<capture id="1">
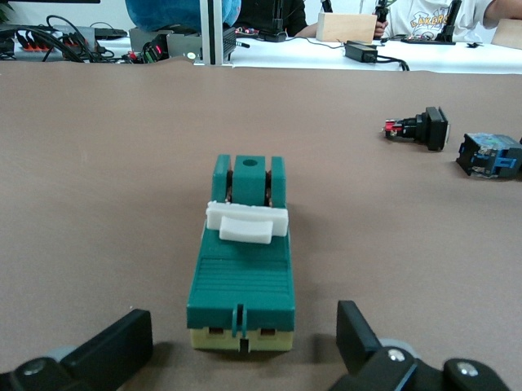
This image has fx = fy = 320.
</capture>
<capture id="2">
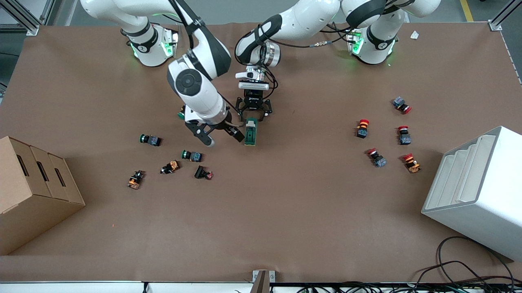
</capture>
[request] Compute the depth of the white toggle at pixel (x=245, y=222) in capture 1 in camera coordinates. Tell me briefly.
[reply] 14.4cm or so.
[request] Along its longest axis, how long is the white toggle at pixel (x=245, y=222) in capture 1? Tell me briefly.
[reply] 3.7cm or so.
